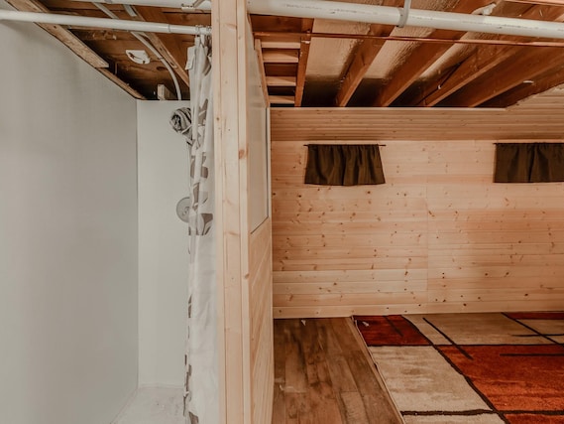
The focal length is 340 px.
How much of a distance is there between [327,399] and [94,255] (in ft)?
5.88

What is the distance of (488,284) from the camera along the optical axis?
155 inches

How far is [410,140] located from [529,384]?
2540 millimetres

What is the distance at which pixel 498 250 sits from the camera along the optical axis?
391 centimetres

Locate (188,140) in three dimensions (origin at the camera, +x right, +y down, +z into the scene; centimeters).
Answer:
(-54, -41, 198)

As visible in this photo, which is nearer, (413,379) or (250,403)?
(250,403)

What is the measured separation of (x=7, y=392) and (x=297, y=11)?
1909 mm

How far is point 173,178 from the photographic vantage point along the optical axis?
106 inches

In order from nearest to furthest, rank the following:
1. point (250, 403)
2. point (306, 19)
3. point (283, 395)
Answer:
point (250, 403), point (306, 19), point (283, 395)

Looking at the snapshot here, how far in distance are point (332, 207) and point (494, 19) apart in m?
2.66

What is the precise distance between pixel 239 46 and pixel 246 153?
0.33 m

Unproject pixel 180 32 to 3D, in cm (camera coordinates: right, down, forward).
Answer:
(-42, -74, 141)

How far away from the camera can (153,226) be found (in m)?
2.70

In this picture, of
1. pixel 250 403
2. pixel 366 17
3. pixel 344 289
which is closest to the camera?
pixel 250 403

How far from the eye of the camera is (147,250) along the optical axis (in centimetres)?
271

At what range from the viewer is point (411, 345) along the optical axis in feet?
10.1

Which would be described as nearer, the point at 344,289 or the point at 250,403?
the point at 250,403

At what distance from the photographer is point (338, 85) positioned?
2.86 m

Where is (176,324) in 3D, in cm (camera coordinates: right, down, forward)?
(-83, 89, 271)

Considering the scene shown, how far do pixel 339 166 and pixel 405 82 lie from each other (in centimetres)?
153

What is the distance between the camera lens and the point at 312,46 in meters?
2.13

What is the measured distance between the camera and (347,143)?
3.81 m

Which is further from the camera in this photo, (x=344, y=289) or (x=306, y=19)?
(x=344, y=289)
